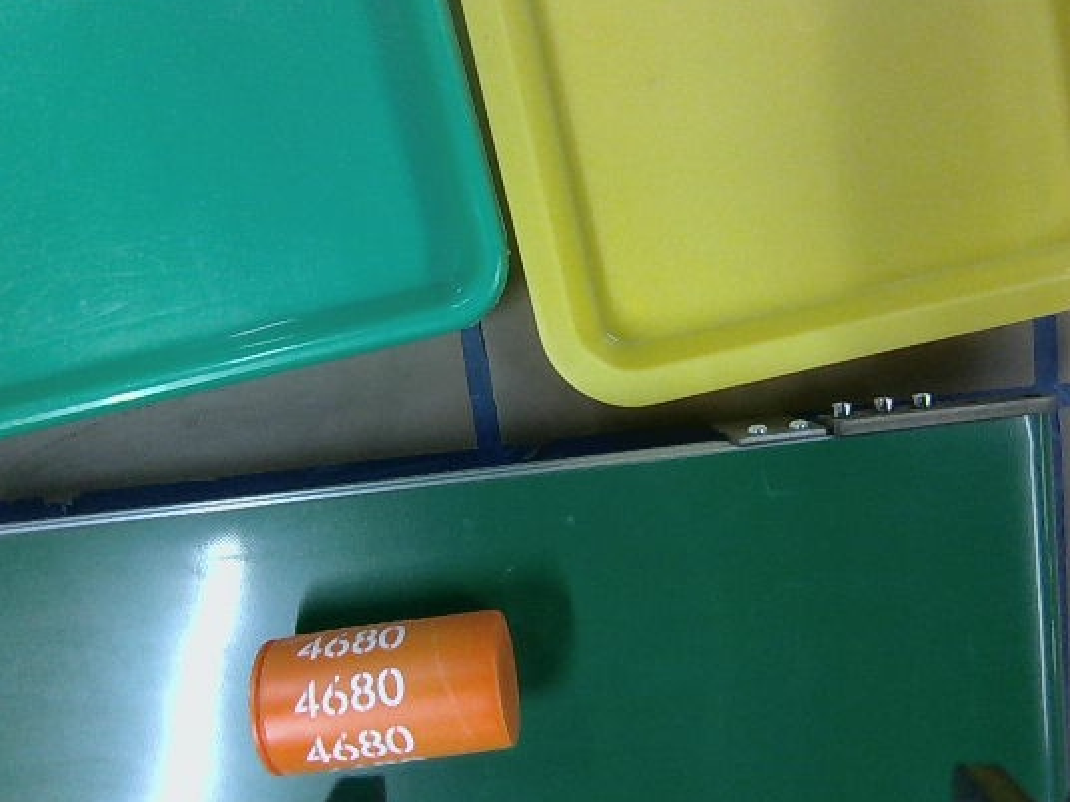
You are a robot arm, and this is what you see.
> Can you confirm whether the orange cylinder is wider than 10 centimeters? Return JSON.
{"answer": false}
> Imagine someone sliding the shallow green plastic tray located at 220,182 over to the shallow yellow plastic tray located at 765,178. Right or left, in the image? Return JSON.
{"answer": "right"}
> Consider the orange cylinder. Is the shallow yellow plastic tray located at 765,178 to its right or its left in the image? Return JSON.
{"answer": "right"}
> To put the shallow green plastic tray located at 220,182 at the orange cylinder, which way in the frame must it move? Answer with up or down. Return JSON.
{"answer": "down"}
